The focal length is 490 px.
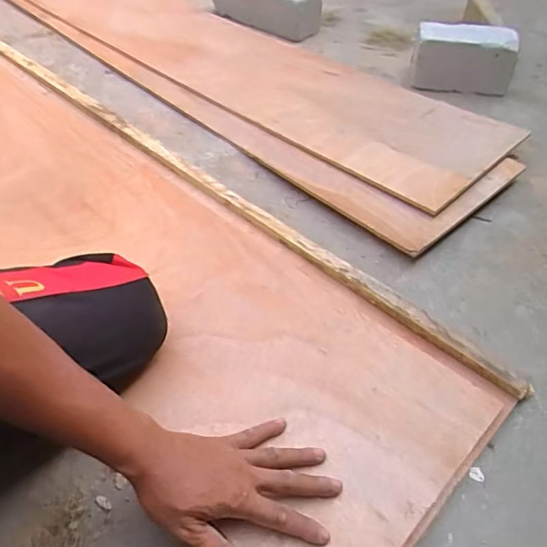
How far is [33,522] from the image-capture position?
1.552ft

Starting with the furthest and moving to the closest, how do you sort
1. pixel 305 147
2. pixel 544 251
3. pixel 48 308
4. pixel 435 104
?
pixel 435 104, pixel 305 147, pixel 544 251, pixel 48 308

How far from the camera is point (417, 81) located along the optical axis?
1.042 metres

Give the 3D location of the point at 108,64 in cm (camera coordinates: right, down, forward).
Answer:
(-36.2, -46.0, 107.8)

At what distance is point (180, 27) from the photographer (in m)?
1.154

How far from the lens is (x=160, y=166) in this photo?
2.689ft

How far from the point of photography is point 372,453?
490 mm

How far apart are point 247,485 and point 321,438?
105mm

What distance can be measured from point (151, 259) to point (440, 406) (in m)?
0.411

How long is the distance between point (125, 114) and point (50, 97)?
150 millimetres

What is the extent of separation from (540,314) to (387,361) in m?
0.222

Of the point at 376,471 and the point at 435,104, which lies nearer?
the point at 376,471

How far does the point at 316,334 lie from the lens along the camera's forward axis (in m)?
0.594

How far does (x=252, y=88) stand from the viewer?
968 millimetres

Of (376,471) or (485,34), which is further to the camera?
(485,34)

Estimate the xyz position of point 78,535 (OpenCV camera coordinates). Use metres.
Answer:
(-0.188, 0.251, 0.471)

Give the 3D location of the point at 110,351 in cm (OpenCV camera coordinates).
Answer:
(-15.7, 7.5, 47.2)

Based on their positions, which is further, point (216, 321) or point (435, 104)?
point (435, 104)

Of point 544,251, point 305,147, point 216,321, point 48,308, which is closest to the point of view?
point 48,308

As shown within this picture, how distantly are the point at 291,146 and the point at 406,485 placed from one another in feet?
1.925

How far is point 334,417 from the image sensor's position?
51.9cm

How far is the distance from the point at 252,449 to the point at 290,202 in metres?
0.439

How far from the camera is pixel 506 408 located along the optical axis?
521mm
